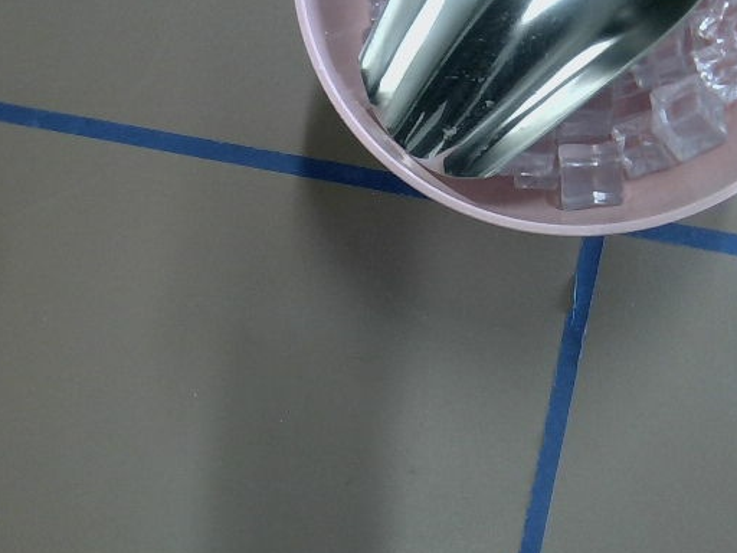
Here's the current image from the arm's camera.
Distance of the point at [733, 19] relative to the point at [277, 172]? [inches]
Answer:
8.3 in
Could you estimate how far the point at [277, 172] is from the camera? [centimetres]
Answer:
33.6 cm
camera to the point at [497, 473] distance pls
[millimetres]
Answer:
329 mm
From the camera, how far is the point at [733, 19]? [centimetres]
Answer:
26.9 cm
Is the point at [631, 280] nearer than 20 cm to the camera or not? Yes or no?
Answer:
no
